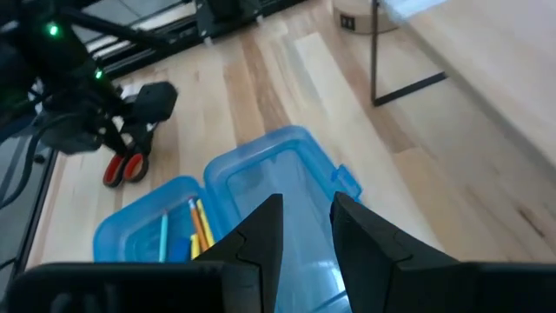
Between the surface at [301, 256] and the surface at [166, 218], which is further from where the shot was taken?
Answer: surface at [166, 218]
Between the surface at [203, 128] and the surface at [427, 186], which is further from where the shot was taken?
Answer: surface at [203, 128]
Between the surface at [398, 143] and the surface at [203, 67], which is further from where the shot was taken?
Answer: surface at [203, 67]
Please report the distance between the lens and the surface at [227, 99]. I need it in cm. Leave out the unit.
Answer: 43.8
